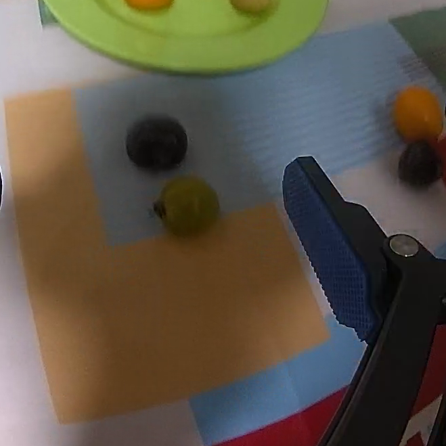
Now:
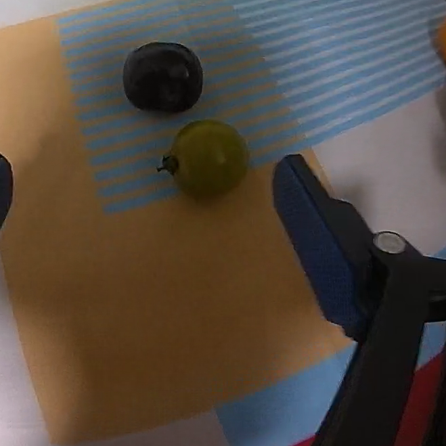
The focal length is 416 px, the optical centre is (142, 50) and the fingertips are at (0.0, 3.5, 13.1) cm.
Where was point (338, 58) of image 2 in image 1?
[303, 127]
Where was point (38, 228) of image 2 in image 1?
[55, 256]
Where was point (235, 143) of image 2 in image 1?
[210, 197]
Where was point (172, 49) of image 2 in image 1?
[165, 121]
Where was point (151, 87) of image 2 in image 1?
[147, 151]
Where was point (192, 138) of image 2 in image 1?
[177, 190]
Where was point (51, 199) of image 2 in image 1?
[65, 235]
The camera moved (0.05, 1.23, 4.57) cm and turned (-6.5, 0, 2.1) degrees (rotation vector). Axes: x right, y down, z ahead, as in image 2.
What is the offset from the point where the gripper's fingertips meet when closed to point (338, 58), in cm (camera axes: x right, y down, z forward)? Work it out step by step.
Same point in image 1: (303, 127)
Lens distortion: too large to triangulate
Depth by eye: about 18.1 cm
Right of the camera: about 9.3 cm
Down from the camera: about 0.4 cm
Offset = (right, down, depth) - fingertips = (9.3, 0.4, 18.1) - (0.0, 3.5, 13.1) = (9.3, -3.1, 5.0) cm
Would closing now pinch that exact spot? no
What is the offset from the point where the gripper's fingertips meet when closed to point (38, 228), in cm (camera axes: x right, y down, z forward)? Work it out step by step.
Same point in image 1: (55, 256)
Lens distortion: significant, but it mostly cancels in the depth
Without the rotation = (55, 256) rotated by (6.5, 0, -2.1) degrees = (66, 203)
Disparity in x = 66 - 38 = 28 px
Pixels from centre = 66 - 142 = -76 px
Depth = (focal length * move right - pixels from centre * move ahead) / disparity = (416 * 0.05 - (-76) * 4.57) / 28 = (20.8 - (-347.32)) / 28 = 368.12 / 28 = 13.1 cm
Right of the camera: about -3.6 cm
Down from the camera: about 6.1 cm
Offset = (right, down, depth) - fingertips = (-3.6, 6.1, 13.1) - (0.0, 3.5, 13.1) = (-3.6, 2.6, 0.0) cm
Would closing now pinch that exact spot? no
